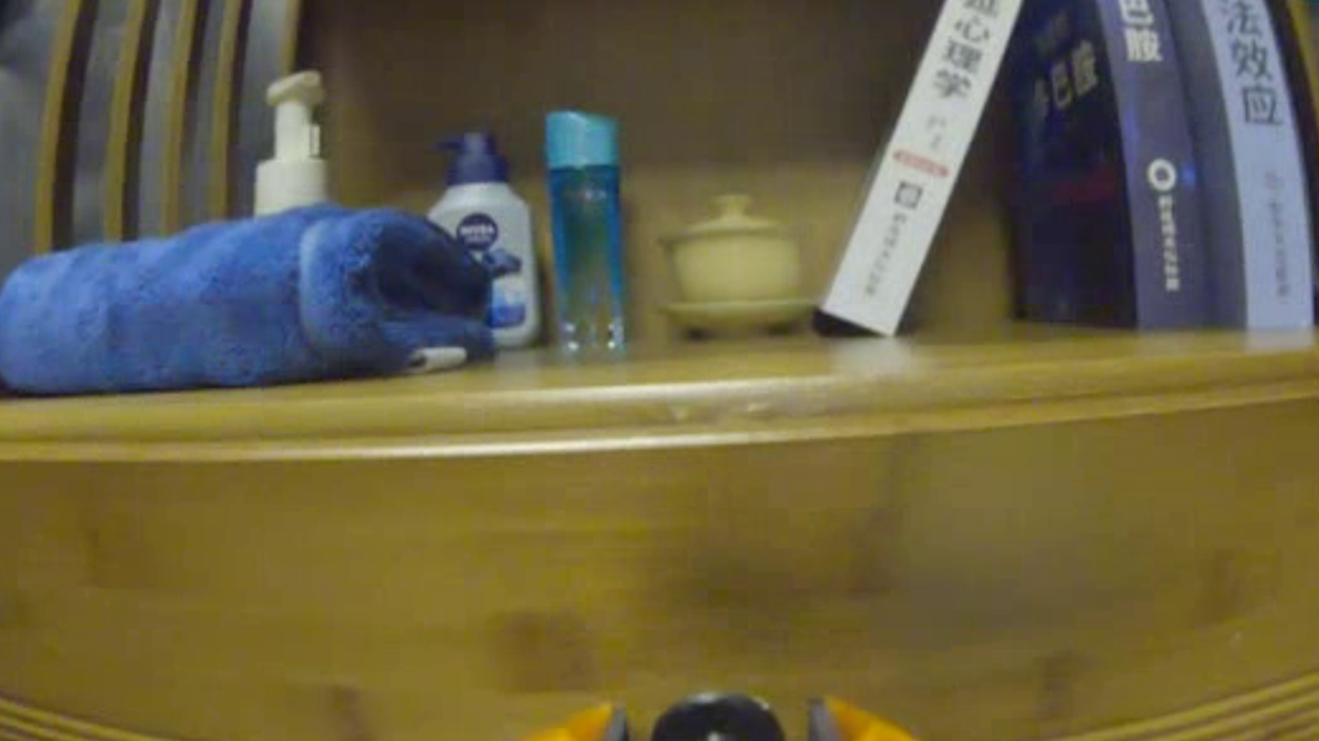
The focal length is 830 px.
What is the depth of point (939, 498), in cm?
15.5
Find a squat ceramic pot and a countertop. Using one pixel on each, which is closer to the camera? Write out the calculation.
Squat ceramic pot: at (736, 265), depth ~ 40.5 cm
Countertop: at (708, 386), depth ~ 16.4 cm
Compare the depths: 16.4 < 40.5
Closer to the camera: countertop
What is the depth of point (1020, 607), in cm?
15.7
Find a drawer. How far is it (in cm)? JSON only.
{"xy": [708, 595], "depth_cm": 15.5}
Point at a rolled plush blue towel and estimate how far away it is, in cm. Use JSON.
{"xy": [227, 303], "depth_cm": 21.3}
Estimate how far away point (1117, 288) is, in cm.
33.2
